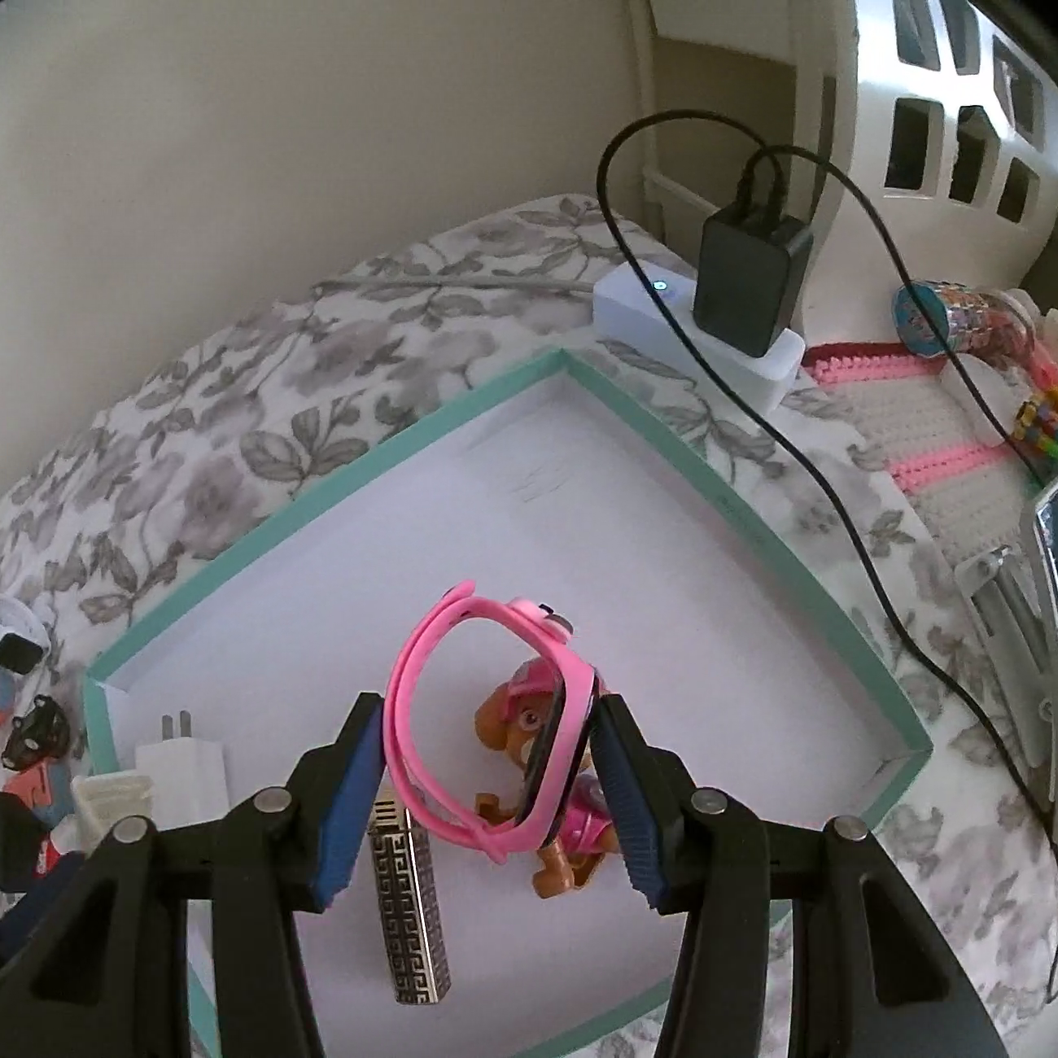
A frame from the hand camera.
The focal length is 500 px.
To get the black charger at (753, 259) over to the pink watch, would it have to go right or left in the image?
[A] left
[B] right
A

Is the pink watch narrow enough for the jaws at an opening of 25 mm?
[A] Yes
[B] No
B

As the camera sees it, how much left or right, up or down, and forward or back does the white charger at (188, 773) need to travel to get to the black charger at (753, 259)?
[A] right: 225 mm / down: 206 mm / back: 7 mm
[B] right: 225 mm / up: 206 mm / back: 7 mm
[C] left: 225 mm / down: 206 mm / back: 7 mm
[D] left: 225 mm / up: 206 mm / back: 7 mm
B

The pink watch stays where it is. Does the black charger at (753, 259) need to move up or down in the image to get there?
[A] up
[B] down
B

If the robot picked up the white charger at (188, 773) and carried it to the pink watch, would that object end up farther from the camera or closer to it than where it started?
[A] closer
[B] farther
A

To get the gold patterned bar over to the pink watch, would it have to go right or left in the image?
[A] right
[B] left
A

